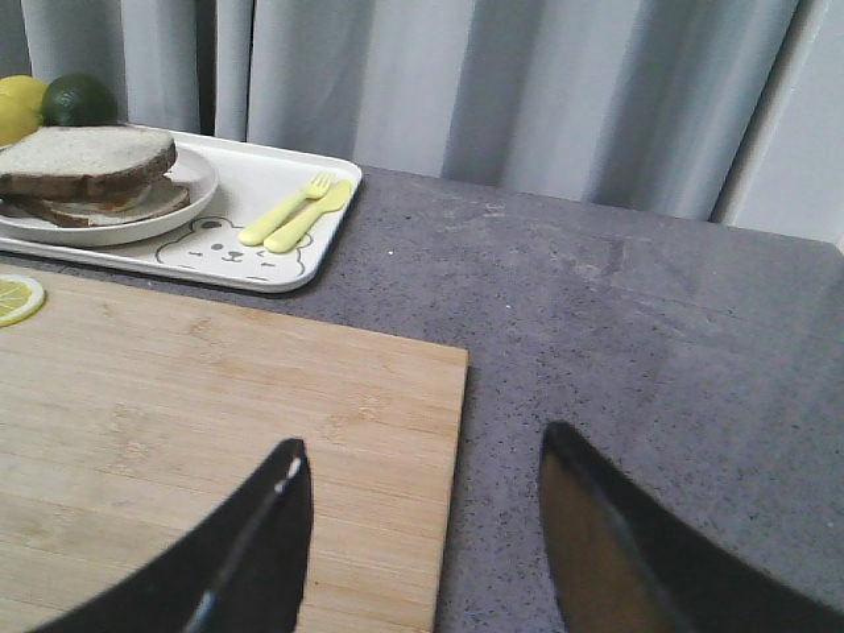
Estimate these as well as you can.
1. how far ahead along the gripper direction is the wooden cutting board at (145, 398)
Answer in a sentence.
The remaining forward travel before the fingers are even with the wooden cutting board at (145, 398) is 8.5 in.
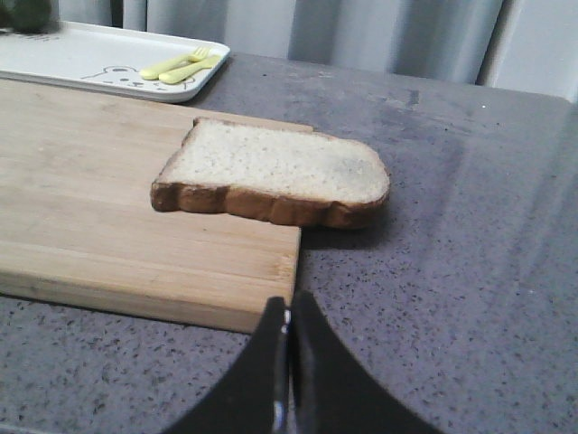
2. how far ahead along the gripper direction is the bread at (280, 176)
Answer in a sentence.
The remaining forward travel before the fingers are even with the bread at (280, 176) is 6.3 in.
